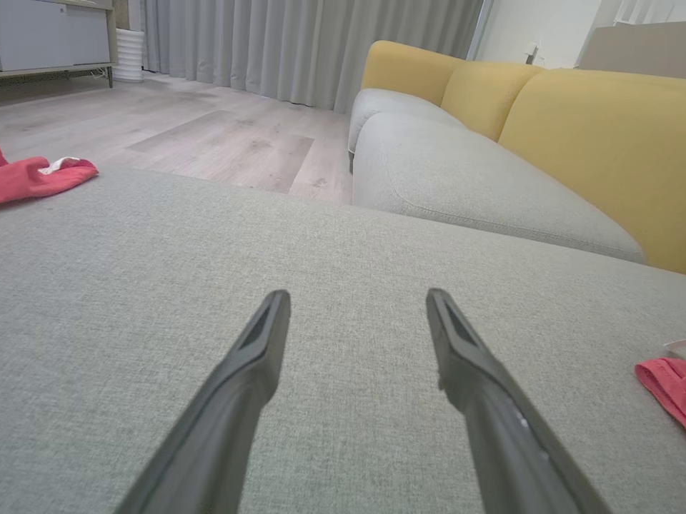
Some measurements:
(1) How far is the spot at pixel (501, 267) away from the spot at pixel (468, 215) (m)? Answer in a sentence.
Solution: The distance is about 0.3 m.
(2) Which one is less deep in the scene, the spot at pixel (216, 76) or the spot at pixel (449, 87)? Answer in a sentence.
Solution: The spot at pixel (449, 87) is nearer.
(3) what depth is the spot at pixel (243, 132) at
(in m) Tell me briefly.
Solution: Maybe 2.1 m.
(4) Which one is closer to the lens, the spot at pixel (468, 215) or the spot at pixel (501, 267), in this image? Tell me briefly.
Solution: The spot at pixel (501, 267), I think.
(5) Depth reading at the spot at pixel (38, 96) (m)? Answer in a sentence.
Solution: It's about 2.0 m away.
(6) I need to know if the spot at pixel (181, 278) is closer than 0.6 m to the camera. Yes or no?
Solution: Yes.
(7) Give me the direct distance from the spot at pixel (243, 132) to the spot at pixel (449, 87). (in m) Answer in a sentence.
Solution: That's roughly 1.5 m.
